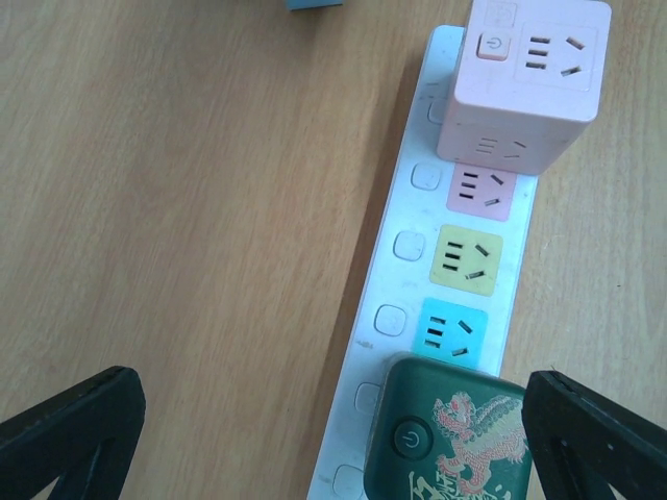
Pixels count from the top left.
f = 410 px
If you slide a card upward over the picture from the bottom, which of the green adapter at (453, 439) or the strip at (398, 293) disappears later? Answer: The strip
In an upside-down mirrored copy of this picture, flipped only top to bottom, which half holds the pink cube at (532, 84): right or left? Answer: Right
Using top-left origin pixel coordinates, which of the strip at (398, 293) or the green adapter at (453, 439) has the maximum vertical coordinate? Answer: The green adapter
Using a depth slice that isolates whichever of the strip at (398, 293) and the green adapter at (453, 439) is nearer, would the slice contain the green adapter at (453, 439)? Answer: Yes
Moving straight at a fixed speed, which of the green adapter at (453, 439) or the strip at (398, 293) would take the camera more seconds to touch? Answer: The strip
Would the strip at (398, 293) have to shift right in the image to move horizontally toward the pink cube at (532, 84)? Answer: Yes
